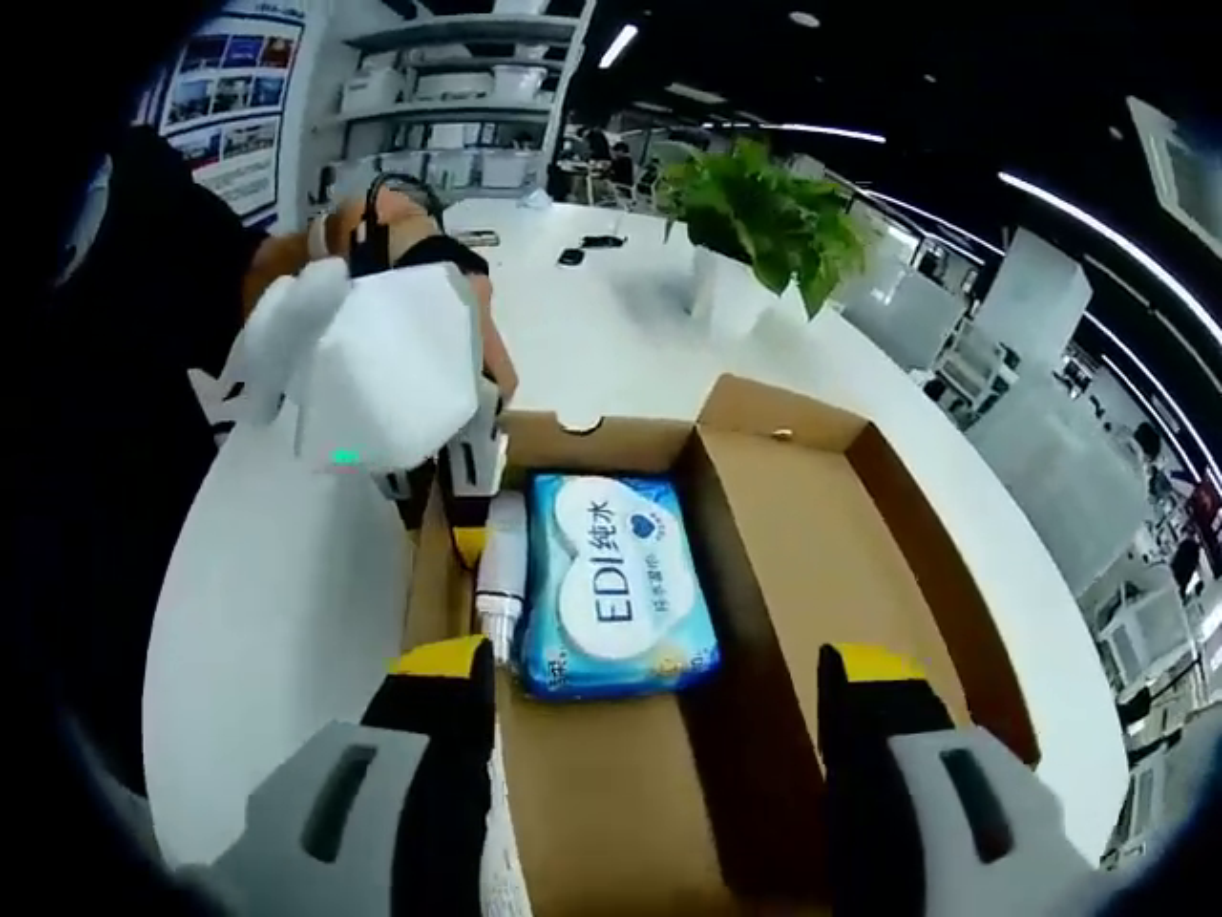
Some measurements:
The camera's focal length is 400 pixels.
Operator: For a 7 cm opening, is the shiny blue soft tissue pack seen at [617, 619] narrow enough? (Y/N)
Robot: N
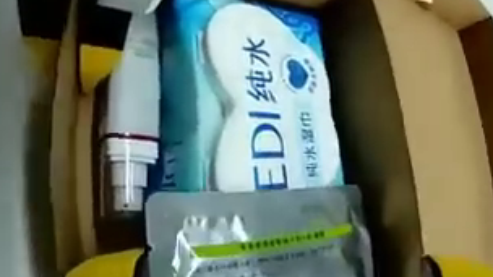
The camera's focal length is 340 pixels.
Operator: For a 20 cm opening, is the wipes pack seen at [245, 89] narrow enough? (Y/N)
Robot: Y
